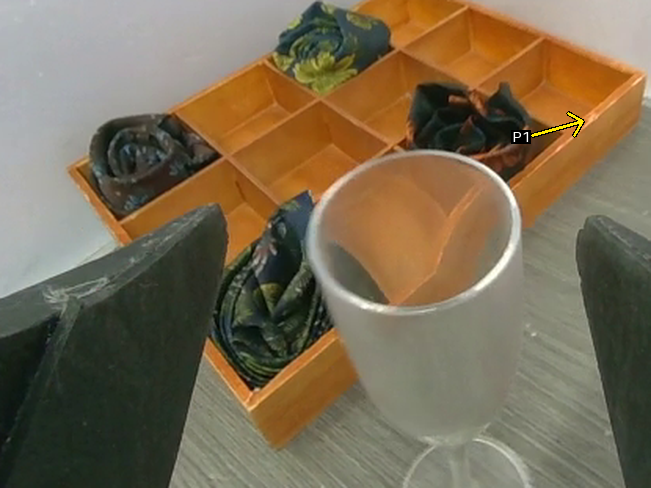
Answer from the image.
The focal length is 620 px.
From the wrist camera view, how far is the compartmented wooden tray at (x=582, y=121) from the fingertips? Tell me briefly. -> roughly 29.5 cm
